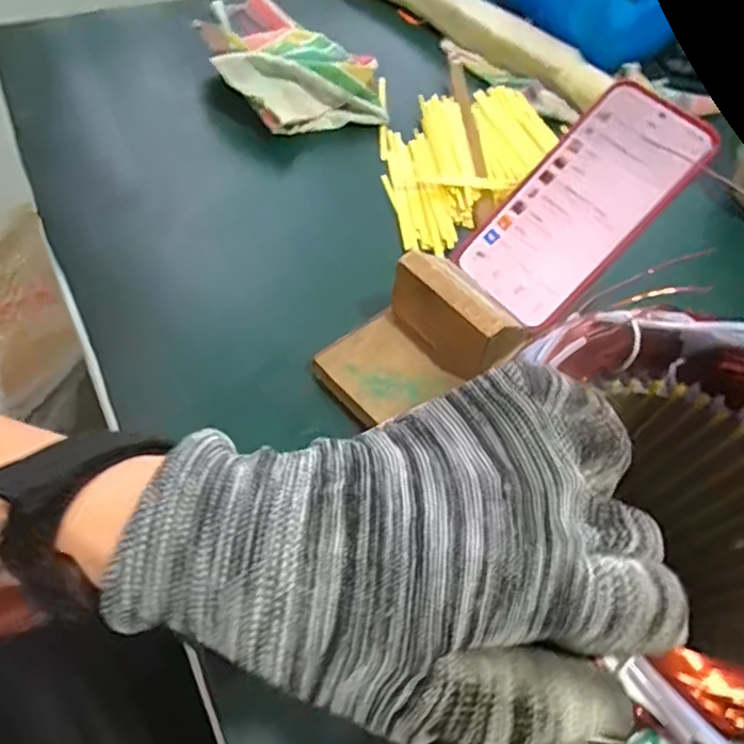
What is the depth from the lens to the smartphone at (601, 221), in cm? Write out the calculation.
Opposite edges: (676, 107), (492, 299)
Physical size across the view: about 17.2 cm
Apparent size = sqrt((676 - 492)^2 + (299 - 107)^2) = 266 px
Focal length: about 620 px
Depth = focal length * physical size / apparent size = 620 * 17.2 / 266 = 40.1 cm
